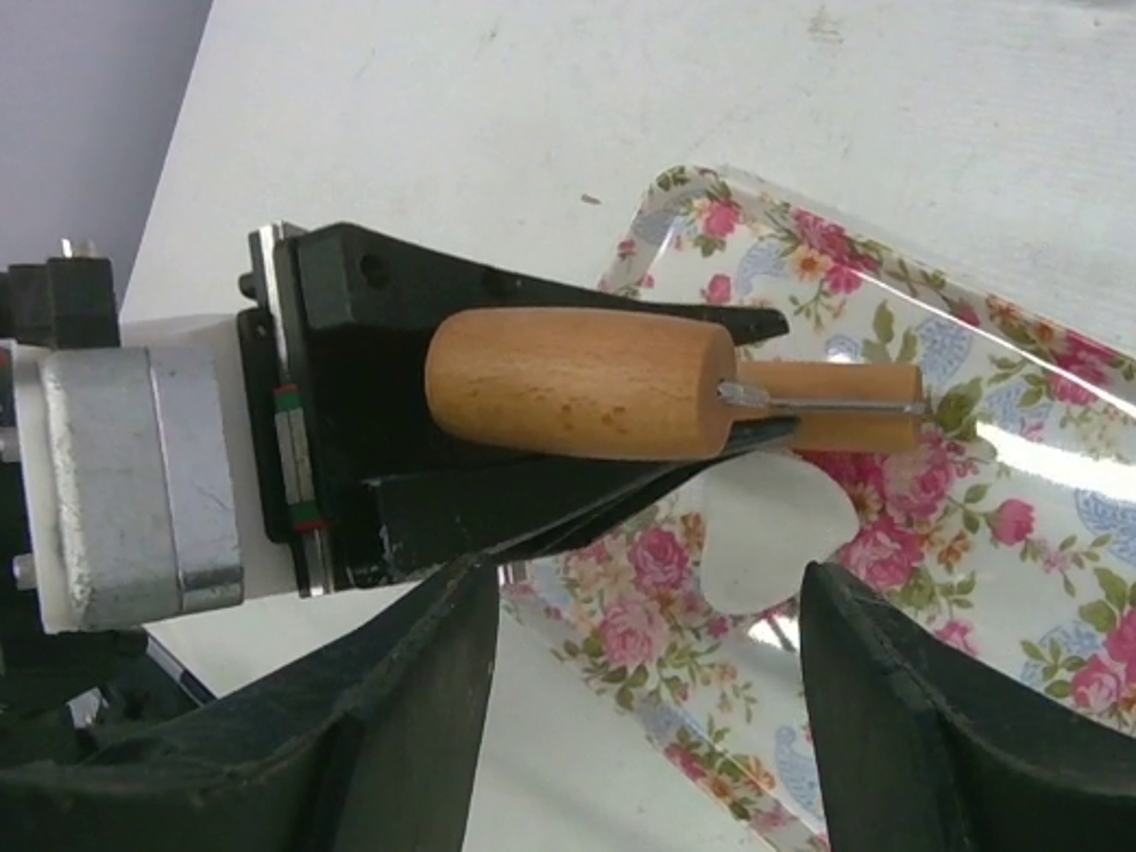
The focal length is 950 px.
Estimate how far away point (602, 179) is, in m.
0.45
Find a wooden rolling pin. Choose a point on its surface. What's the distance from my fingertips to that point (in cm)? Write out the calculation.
Where the fingertips would meet: pixel (645, 576), depth ≈ 14.9 cm
Wooden rolling pin: pixel (591, 384), depth ≈ 18.6 cm
Forward = object depth - fingertip depth = 18.6 - 14.9 = 3.7 cm
Right of the fingertips ≈ -1.1 cm
Down from the fingertips ≈ -3.3 cm
Straight-line distance = √(forward² + right² + down²) = √(3.7² + (-1.1)² + (-3.3)²) = 5.1 cm
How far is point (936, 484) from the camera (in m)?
0.34
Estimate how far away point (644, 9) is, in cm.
44.4
